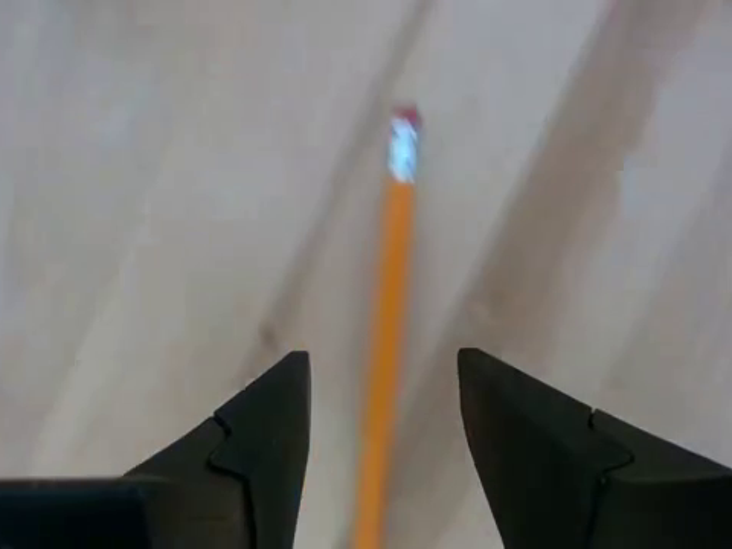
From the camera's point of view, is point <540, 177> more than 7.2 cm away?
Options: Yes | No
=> Yes
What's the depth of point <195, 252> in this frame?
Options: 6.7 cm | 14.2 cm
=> 14.2 cm
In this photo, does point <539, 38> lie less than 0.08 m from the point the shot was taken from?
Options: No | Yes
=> No
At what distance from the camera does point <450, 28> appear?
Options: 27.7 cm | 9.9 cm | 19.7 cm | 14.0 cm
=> 14.0 cm
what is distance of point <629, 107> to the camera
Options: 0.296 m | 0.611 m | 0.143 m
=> 0.143 m
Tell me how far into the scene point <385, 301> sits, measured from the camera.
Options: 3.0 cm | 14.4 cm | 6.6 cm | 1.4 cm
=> 14.4 cm
